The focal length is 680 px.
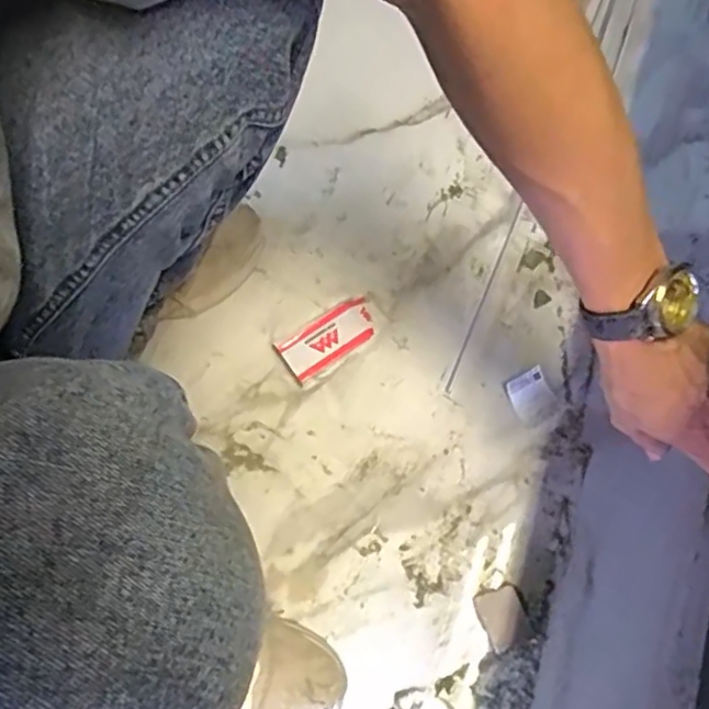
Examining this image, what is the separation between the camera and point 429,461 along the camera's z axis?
2.070ft

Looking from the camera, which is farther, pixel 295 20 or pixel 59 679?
pixel 295 20

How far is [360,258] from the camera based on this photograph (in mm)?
697

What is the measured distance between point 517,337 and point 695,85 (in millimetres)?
384

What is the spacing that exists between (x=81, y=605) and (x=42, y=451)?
0.036 m

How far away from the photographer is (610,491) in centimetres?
62.3

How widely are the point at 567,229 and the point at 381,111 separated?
1.352ft

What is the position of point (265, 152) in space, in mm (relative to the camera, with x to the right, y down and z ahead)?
(-46, -105, 351)

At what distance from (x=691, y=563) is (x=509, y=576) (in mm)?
162

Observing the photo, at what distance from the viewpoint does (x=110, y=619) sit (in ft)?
0.511

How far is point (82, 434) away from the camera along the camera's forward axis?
164mm

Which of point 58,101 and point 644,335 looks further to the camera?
point 644,335

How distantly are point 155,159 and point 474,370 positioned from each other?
42.1cm

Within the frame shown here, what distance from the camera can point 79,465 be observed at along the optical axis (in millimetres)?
160

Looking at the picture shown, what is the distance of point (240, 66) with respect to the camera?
0.954 feet

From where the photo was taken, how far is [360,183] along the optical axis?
0.727 m

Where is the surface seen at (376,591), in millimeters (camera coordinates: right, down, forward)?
(20, 206, 592)

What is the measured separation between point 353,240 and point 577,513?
34.2 cm

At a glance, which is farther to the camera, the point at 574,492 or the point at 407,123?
the point at 407,123

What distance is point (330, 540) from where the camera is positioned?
605 millimetres

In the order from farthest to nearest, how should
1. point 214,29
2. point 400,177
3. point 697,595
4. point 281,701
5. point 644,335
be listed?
point 400,177, point 697,595, point 281,701, point 644,335, point 214,29

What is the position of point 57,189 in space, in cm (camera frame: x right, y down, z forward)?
(-13.9, -7.7, 31.8)

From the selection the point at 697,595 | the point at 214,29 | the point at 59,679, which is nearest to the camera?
the point at 59,679
